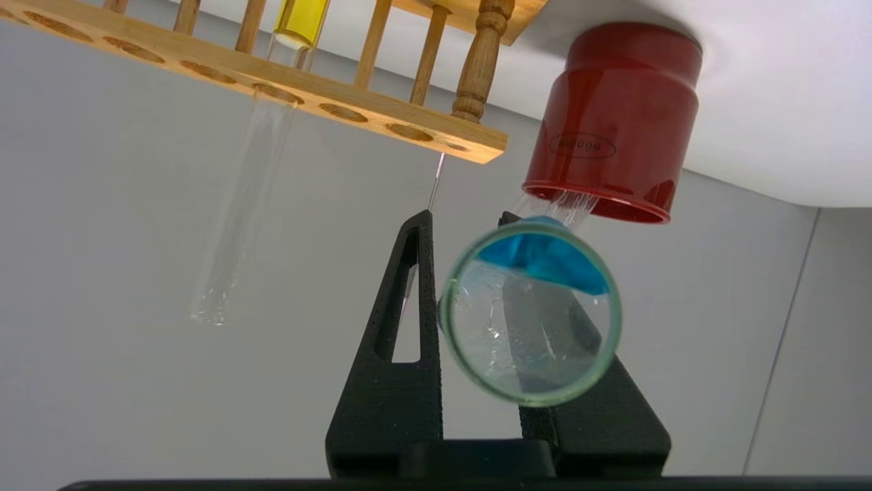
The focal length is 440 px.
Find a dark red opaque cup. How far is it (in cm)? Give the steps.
Position in the image: (610, 151)
Opposite edges: (549, 98), (688, 137)
Apparent size = √((688 - 549)² + (137 - 98)²) = 144 px
True size ≈ 7.4 cm
Depth = focal length × true size / apparent size = 440 × 7.4 / 144 = 22.6 cm
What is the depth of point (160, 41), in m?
0.17
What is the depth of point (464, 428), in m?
0.43
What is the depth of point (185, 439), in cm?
38.6
